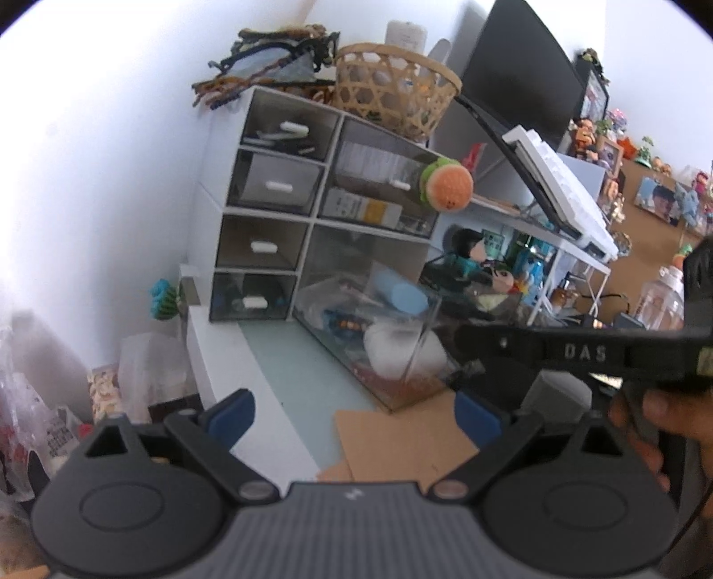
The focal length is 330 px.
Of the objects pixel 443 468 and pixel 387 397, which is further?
pixel 387 397

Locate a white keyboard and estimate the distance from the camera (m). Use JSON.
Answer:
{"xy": [561, 186], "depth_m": 0.288}

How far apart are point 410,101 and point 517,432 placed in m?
0.248

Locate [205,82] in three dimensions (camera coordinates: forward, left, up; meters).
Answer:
(0.217, 0.133, 0.206)

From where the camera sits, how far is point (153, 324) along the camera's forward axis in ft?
1.175

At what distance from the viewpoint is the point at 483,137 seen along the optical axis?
0.468m

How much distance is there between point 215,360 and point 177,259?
0.202 m

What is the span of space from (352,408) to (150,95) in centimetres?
36.2

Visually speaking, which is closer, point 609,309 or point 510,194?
point 510,194

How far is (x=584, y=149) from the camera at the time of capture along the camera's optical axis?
574 millimetres

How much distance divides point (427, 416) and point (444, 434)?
0.065 ft

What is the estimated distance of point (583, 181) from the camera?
583 millimetres

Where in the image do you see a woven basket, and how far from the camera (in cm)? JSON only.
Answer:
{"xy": [395, 89], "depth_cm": 21.4}

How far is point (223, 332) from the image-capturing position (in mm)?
244

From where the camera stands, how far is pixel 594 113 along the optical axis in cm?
60.4

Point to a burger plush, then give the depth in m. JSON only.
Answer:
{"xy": [448, 183], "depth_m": 0.277}

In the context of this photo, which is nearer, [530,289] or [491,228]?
[530,289]

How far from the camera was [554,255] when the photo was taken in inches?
11.96

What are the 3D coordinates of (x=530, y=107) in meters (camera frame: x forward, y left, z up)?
(0.434, -0.309, 0.364)

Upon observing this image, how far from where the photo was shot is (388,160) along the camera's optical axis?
0.887ft
